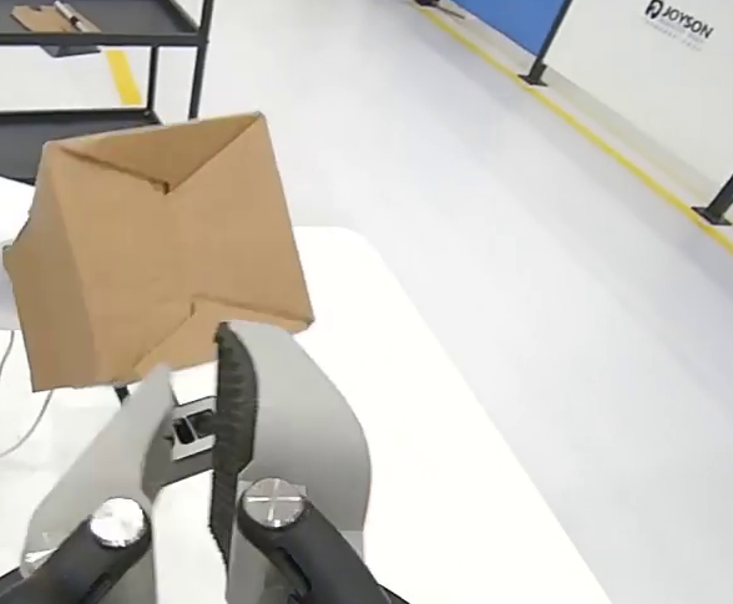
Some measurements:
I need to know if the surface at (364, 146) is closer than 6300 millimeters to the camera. Yes
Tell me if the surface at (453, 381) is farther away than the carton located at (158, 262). Yes
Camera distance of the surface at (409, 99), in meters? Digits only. 3.066
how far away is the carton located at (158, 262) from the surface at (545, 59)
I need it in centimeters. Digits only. 384.2
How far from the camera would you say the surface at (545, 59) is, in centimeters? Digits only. 367.4
